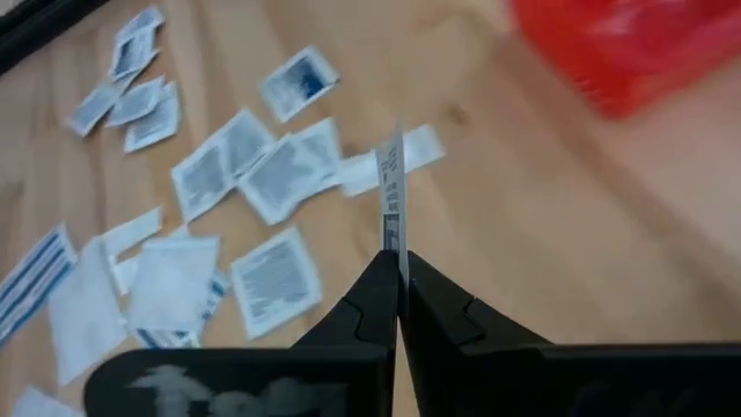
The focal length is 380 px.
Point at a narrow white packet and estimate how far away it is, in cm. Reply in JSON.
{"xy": [276, 282], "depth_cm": 21.5}
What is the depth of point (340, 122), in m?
0.244
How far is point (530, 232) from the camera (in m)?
0.180
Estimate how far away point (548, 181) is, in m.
0.186
